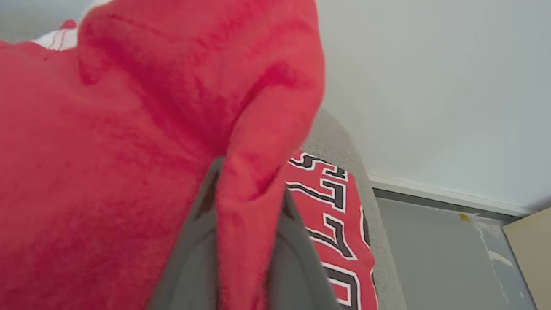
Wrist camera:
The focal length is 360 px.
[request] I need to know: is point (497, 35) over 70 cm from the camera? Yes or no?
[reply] no
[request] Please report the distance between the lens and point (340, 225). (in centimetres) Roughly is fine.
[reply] roughly 22 cm
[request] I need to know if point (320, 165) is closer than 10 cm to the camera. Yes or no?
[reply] no
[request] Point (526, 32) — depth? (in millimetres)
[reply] roughly 432 mm
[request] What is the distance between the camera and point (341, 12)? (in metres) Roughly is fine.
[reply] roughly 0.39 m
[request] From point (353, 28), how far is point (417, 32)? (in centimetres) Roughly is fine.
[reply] roughly 8 cm
